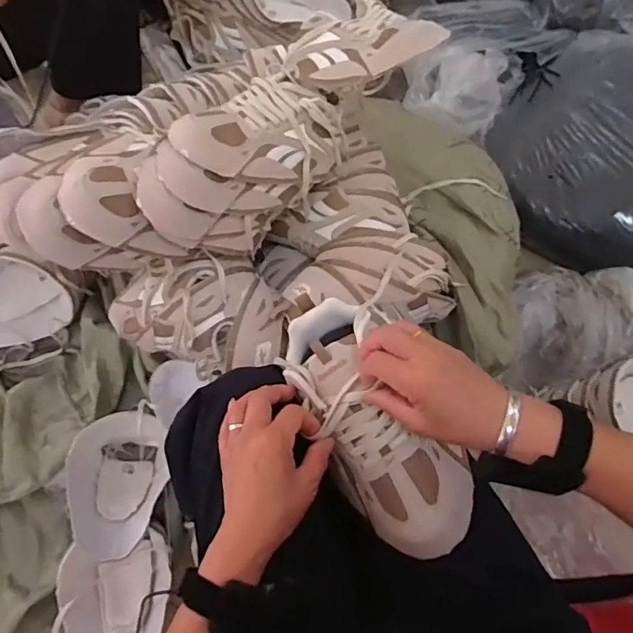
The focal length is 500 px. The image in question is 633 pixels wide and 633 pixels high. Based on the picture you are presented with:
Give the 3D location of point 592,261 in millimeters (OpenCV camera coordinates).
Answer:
(520, -104, 946)

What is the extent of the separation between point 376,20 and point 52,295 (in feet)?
2.304

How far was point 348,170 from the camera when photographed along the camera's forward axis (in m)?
0.699

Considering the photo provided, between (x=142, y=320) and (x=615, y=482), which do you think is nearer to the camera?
(x=615, y=482)

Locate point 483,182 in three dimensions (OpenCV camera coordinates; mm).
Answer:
(268, -216, 806)

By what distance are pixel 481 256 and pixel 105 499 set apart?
2.185 ft

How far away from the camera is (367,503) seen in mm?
460

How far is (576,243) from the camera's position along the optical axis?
0.935m

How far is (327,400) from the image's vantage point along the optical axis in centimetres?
47.3

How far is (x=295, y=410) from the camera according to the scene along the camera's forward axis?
0.435m

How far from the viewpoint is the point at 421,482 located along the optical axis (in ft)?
1.430

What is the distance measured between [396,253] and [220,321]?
237mm

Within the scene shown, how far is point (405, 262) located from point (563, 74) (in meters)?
0.645

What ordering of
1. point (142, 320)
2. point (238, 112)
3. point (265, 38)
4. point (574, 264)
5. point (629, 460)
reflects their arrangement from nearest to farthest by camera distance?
point (629, 460), point (238, 112), point (142, 320), point (574, 264), point (265, 38)

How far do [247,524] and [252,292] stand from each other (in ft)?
1.100

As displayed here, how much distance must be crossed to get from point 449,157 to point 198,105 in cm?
41.1

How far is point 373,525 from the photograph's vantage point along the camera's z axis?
0.457m

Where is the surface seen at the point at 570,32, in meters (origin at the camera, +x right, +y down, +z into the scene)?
(0.508, -0.567, 1.005)

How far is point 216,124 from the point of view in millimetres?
558

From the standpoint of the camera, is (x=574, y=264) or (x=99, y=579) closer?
(x=99, y=579)

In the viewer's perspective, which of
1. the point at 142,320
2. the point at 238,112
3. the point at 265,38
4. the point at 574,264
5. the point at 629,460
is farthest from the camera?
the point at 265,38

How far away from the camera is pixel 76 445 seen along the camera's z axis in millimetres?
760

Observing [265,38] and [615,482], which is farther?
[265,38]
